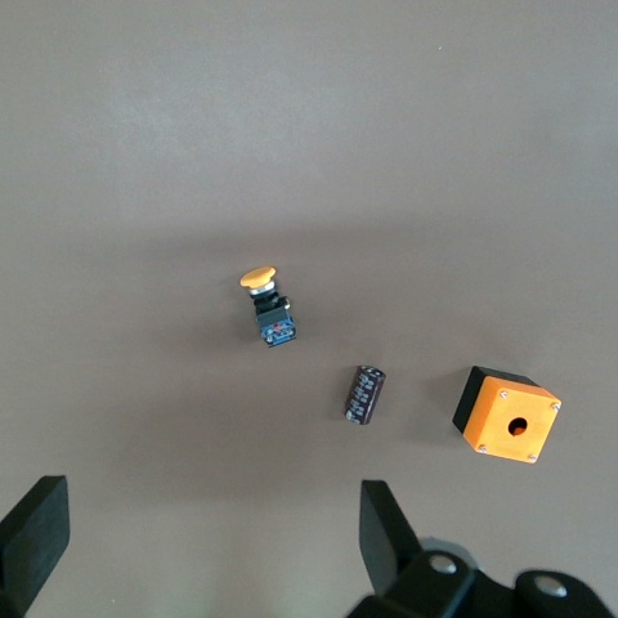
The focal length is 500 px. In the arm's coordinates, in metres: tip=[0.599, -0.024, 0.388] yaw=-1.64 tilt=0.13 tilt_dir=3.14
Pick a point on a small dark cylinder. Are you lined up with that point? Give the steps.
Small dark cylinder: pixel (367, 385)
Spot straight below the gripper: (234, 280)
Offset right in the picture ~ 0.145 m
Offset up in the picture ~ -0.118 m
Picture right, in the arm's axes = (cos(yaw), sin(yaw)) = (cos(-1.64), sin(-1.64)) = (-0.069, -0.998)
Picture up, in the arm's axes = (-sin(yaw), cos(yaw)) = (0.998, -0.069)
Move = offset right * picture right + offset up * picture up = 0.145 * (-0.069, -0.998) + (-0.118) * (0.998, -0.069) = (-0.128, -0.137) m
New position = tip + move = (0.599, -0.024) + (-0.128, -0.137) = (0.471, -0.161) m
Distance to move = sqrt((-0.128)**2 + (-0.137)**2) = 0.187 m
Lined up (within 0.02 m)? 0.187 >= 0.02, so no
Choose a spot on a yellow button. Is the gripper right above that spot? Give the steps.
Yellow button: pixel (258, 277)
Spot straight below the gripper: (234, 280)
Offset right in the picture ~ 0.025 m
Offset up in the picture ~ 0.007 m
Picture right, in the arm's axes = (cos(yaw), sin(yaw)) = (cos(-1.64), sin(-1.64)) = (-0.069, -0.998)
Picture up, in the arm's axes = (-sin(yaw), cos(yaw)) = (0.998, -0.069)
Move = offset right * picture right + offset up * picture up = 0.025 * (-0.069, -0.998) + 0.007 * (0.998, -0.069) = (0.005, -0.025) m
New position = tip + move = (0.599, -0.024) + (0.005, -0.025) = (0.604, -0.049) m
Distance to move = sqrt(0.005**2 + (-0.025)**2) = 0.025 m
Lined up (within 0.02 m)? 0.025 >= 0.02, so no
